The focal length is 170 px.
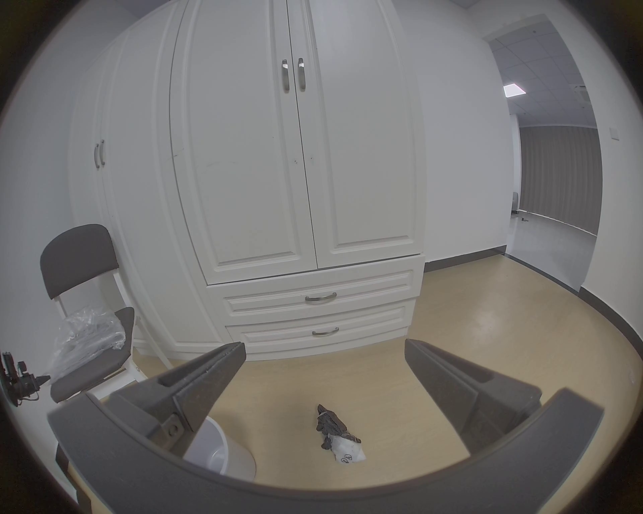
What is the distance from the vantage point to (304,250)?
0.55 metres

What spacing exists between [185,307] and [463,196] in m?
1.86

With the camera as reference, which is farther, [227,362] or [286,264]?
[286,264]

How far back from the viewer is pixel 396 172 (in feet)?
1.58

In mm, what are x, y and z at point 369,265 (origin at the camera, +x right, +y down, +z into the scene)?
(163, 27, 576)

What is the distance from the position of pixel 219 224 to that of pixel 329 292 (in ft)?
1.39

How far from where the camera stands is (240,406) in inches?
20.27

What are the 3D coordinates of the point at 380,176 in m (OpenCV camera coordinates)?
(0.178, -0.246, 0.484)

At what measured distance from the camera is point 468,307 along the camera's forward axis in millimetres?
853

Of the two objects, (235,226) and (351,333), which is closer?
(235,226)

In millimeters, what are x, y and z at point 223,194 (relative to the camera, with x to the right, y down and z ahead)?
(-286, -185, 451)

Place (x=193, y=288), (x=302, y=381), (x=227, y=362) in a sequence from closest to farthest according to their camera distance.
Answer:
(x=227, y=362) → (x=193, y=288) → (x=302, y=381)

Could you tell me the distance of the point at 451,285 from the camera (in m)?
1.08

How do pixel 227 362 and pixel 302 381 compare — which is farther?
pixel 302 381

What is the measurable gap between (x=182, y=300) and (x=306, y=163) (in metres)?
0.67

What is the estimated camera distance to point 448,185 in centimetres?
104.7

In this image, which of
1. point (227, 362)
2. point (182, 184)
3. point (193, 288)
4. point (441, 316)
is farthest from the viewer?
point (441, 316)

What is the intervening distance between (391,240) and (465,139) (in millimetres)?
1245

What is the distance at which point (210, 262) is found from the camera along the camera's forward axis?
52.0cm

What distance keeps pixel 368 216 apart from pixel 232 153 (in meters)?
0.45

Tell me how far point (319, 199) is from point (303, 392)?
708mm

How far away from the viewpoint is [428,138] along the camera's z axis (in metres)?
0.91

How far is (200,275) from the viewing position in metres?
0.53
